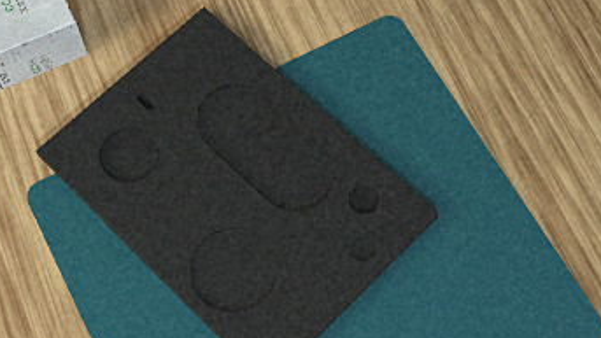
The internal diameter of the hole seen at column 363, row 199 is 0.019 m.
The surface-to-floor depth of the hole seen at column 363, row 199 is 0.006 m.
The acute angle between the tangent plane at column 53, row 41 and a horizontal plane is 89°.
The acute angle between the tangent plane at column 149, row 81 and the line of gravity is 90°.
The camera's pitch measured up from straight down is 22°.
